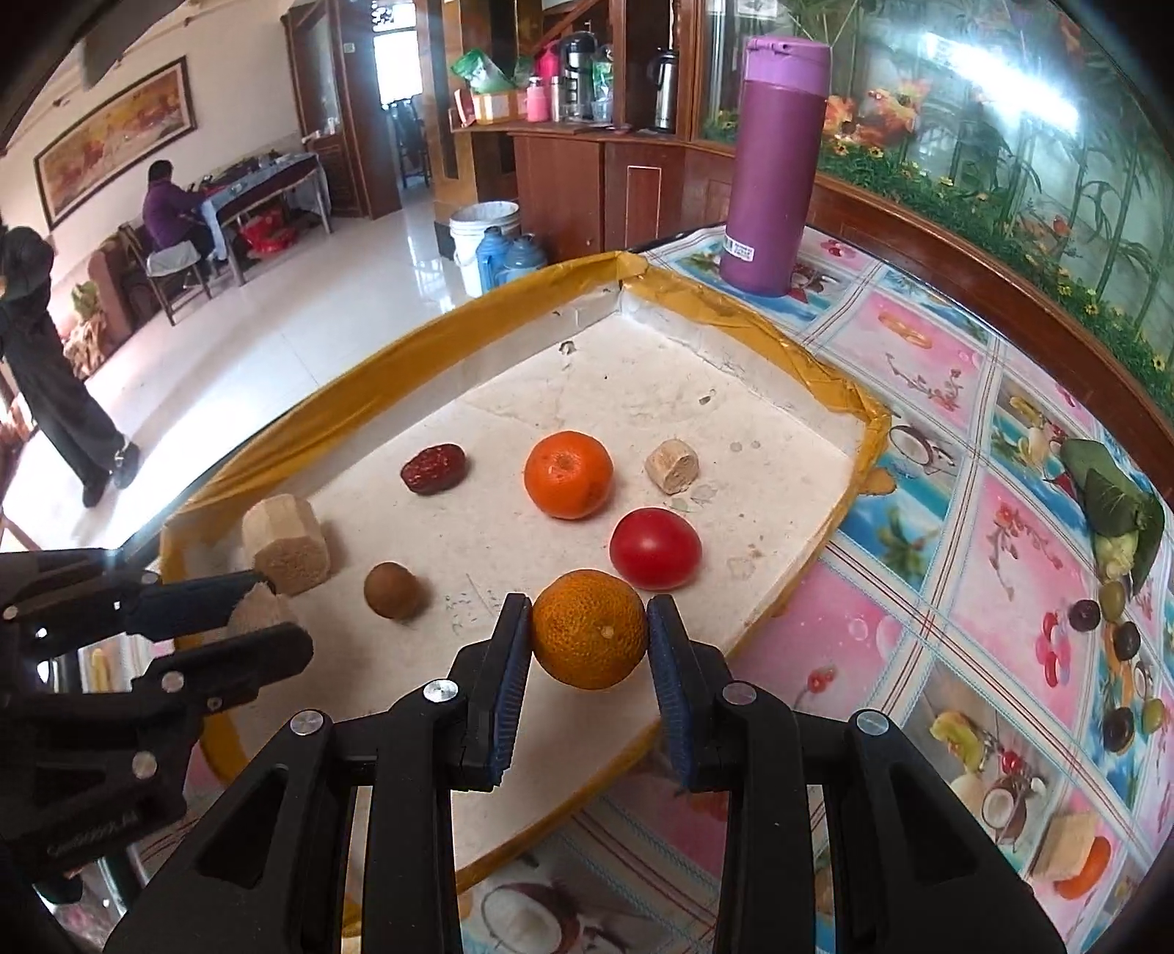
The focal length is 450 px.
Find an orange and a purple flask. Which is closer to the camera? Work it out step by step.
Orange: pixel (588, 617), depth ≈ 10.8 cm
Purple flask: pixel (780, 213), depth ≈ 26.6 cm
Comparison: 10.8 < 26.6
Closer: orange
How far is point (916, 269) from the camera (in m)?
0.774
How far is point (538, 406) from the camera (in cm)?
23.0
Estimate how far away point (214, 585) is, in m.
0.109
